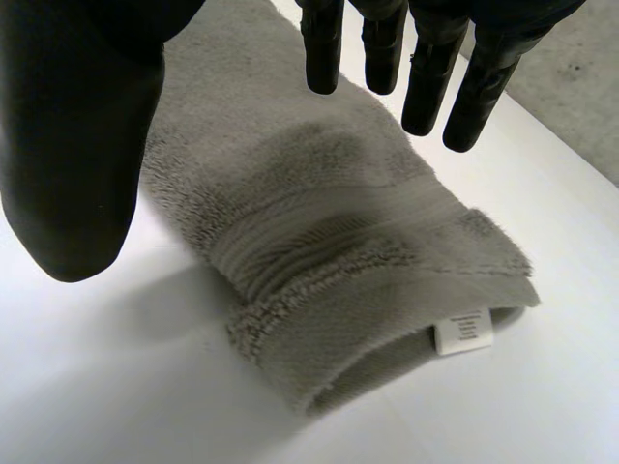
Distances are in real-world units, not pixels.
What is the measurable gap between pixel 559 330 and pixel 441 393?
0.120 meters

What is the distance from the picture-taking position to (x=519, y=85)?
1.856 feet

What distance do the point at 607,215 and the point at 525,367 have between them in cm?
31.9

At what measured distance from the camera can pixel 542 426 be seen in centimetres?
18.3

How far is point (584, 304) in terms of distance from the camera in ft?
0.891

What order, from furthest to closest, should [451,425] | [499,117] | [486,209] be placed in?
1. [499,117]
2. [486,209]
3. [451,425]

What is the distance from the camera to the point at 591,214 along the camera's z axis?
0.399m

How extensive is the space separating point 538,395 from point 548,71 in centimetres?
51.4

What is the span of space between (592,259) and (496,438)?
9.28 inches

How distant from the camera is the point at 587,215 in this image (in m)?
0.393

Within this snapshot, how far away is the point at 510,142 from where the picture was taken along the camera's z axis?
433mm

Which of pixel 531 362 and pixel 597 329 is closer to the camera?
pixel 531 362

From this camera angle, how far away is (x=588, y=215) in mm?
394

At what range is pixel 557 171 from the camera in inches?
17.43

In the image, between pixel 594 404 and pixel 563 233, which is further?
pixel 563 233

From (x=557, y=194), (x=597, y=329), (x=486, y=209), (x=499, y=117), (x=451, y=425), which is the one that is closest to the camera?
(x=451, y=425)

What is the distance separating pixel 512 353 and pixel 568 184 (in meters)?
0.313

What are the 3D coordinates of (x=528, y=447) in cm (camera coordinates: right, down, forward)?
(10.1, 9.9, 17.2)

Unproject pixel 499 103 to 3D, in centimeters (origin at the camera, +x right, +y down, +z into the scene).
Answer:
(26.6, -17.2, 52.0)

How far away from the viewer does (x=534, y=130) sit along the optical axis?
1.675 feet

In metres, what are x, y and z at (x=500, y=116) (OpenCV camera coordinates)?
(0.248, -0.144, 0.483)

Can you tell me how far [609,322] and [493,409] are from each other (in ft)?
0.525

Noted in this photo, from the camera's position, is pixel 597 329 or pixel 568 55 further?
pixel 568 55
